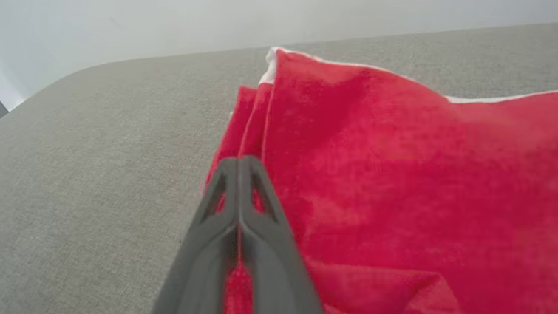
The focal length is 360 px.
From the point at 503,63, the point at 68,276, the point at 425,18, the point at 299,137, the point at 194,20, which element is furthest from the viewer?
the point at 194,20

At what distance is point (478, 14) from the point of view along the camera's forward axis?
0.45m

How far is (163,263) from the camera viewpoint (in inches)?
6.96

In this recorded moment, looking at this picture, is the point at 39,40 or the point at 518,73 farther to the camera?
the point at 39,40

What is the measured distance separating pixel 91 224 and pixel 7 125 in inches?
13.47

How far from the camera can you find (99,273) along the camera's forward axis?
0.18 metres

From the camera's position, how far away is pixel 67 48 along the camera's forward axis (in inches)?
31.69

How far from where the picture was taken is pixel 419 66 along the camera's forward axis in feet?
0.89

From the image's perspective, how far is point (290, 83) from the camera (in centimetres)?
14.2

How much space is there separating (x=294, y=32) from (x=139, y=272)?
0.47 m

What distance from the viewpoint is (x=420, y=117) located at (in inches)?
5.89

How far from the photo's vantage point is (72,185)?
0.26m

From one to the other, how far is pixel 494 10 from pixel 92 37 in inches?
28.48

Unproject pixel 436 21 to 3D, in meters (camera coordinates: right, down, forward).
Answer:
(0.201, -0.173, 0.478)

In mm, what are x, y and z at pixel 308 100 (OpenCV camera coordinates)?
(11, -22, 142)

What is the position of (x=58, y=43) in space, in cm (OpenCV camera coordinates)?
(-51.4, -26.6, 80.8)

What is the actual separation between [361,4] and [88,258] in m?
0.46

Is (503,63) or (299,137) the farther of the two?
(503,63)

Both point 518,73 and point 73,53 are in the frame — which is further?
point 73,53

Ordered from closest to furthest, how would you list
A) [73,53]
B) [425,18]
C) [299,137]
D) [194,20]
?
[299,137], [425,18], [194,20], [73,53]

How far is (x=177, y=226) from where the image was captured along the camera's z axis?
0.636 ft

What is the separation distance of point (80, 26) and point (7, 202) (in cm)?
60.2

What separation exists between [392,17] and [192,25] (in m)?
0.33
